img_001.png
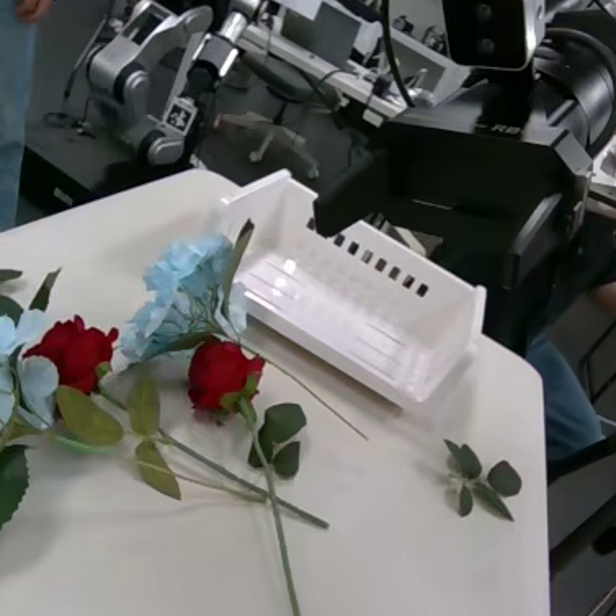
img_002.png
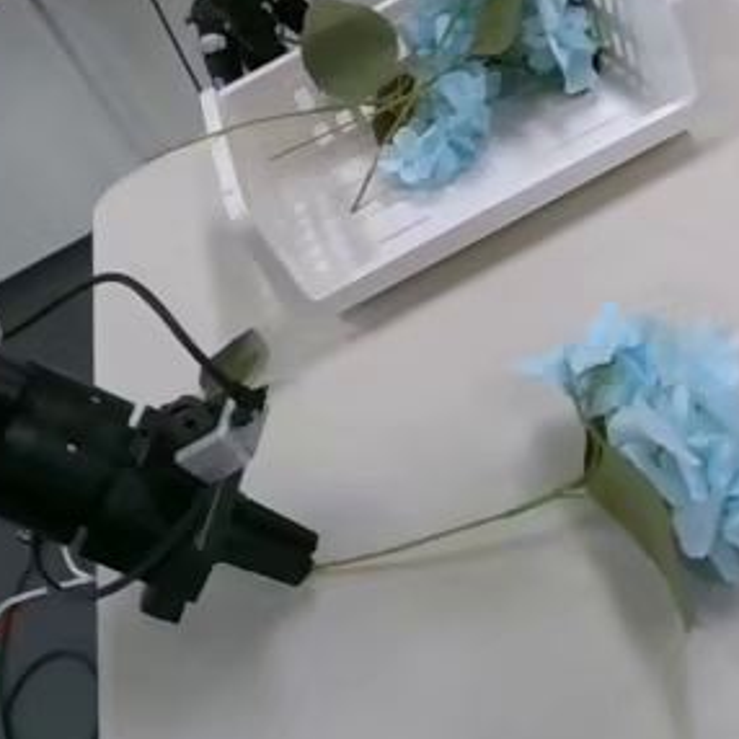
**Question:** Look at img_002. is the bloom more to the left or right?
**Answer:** right

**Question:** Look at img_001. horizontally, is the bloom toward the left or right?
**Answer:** left

